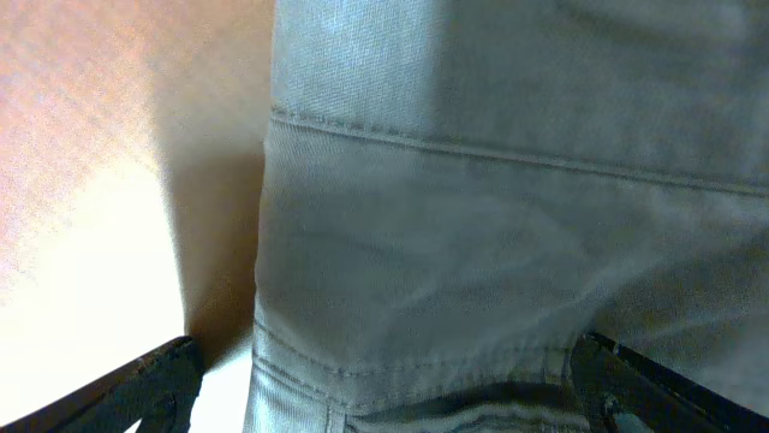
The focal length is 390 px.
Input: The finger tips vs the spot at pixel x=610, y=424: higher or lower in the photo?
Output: higher
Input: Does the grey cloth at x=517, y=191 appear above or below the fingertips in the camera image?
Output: above
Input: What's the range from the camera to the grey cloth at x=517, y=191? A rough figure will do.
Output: ~9 cm
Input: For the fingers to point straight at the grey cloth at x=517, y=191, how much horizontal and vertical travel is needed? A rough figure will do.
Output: 3 cm to the right, then 4 cm up
